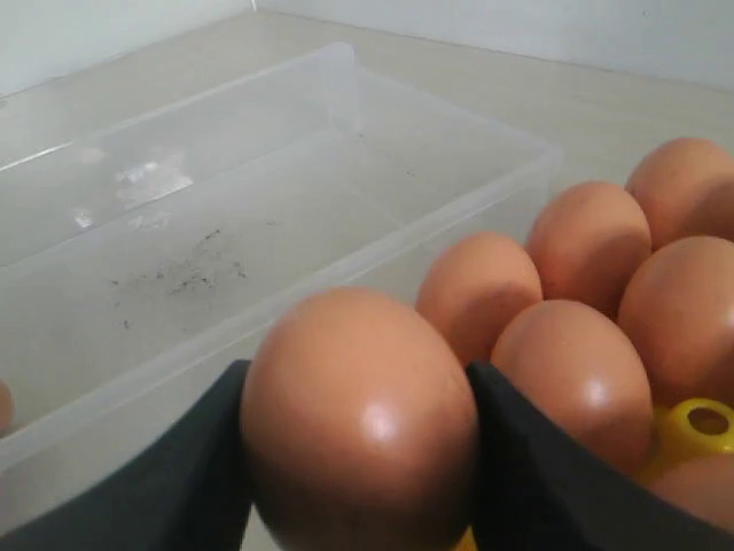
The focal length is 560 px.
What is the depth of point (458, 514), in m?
0.095
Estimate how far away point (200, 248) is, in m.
0.348
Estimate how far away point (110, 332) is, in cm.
29.7
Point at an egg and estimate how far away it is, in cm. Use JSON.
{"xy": [360, 431], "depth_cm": 8.7}
